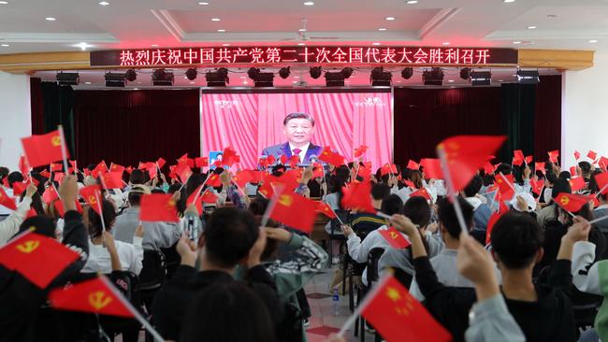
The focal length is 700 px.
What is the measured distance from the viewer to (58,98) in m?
13.5

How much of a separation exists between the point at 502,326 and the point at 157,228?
11.5 feet

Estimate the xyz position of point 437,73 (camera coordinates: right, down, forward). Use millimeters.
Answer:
(2146, -1574, 11281)

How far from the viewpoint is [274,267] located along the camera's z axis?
2729 mm

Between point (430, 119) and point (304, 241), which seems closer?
point (304, 241)

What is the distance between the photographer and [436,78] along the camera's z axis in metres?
11.4

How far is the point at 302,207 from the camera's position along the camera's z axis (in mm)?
2846

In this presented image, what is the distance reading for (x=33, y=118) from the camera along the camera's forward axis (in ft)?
39.9

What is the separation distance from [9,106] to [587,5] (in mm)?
9125

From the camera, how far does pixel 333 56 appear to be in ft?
34.8

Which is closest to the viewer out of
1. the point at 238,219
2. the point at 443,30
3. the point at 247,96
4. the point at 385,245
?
the point at 238,219

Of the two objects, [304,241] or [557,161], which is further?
[557,161]

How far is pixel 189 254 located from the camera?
2.14 m

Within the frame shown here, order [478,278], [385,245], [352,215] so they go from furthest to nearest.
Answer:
1. [352,215]
2. [385,245]
3. [478,278]

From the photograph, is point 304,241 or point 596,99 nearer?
point 304,241

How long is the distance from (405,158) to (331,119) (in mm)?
2731

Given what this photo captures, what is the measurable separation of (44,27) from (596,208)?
26.1 feet

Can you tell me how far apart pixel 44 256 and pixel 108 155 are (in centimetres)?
1488

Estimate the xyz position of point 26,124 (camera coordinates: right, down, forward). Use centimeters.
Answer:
(-472, -79, 1192)

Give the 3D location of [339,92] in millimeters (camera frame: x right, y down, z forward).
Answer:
(732, -1649, 14617)

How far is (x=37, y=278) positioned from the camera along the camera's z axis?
6.65 feet

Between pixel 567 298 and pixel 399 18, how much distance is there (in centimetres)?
826

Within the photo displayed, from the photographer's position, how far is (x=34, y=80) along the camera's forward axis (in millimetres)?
12273
